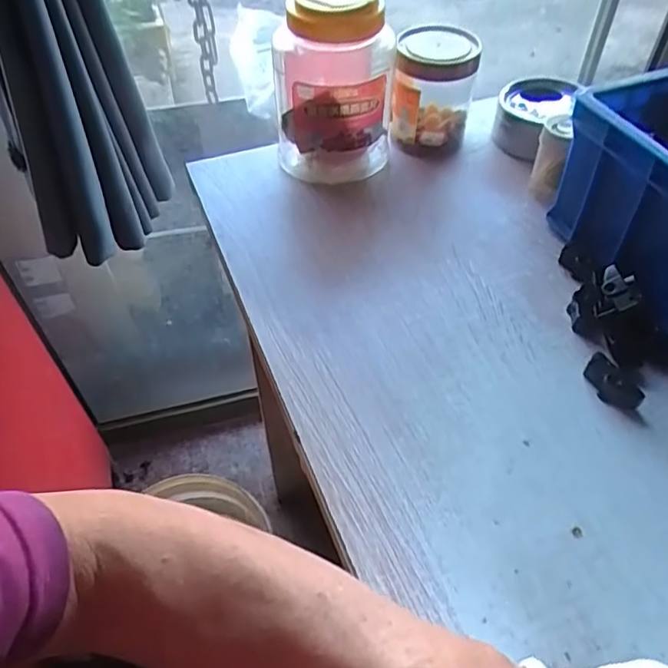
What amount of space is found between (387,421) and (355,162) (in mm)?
307

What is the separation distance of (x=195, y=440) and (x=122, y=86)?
2.857 feet

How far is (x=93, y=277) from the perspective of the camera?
1.110m

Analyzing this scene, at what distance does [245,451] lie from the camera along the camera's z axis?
1245 mm

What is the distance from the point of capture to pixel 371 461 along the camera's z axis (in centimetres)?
39.2

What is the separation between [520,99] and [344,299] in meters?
0.340

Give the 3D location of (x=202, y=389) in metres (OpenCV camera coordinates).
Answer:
(-0.281, 0.119, 1.224)

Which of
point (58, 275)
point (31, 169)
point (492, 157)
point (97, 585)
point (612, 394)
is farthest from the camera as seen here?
point (58, 275)

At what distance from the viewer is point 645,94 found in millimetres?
490

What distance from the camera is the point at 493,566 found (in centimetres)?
34.8

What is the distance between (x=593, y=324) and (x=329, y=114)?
0.994 ft

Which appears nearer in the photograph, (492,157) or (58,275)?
(492,157)

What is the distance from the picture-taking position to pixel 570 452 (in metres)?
0.397

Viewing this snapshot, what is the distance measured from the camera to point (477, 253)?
53.8 cm

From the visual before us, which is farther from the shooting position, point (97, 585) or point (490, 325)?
point (490, 325)

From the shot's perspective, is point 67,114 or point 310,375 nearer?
point 310,375

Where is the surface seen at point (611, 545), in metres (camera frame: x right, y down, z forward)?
(0.173, 0.132, 0.357)

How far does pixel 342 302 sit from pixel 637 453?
0.248 meters

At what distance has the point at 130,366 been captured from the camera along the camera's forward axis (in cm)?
114.3

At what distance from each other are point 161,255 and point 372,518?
77.7 cm

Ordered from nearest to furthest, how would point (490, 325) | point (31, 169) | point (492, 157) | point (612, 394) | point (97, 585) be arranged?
point (97, 585), point (612, 394), point (490, 325), point (31, 169), point (492, 157)

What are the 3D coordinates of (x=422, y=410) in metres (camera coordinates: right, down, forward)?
(0.065, 0.056, 0.421)

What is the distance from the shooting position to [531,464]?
391 mm
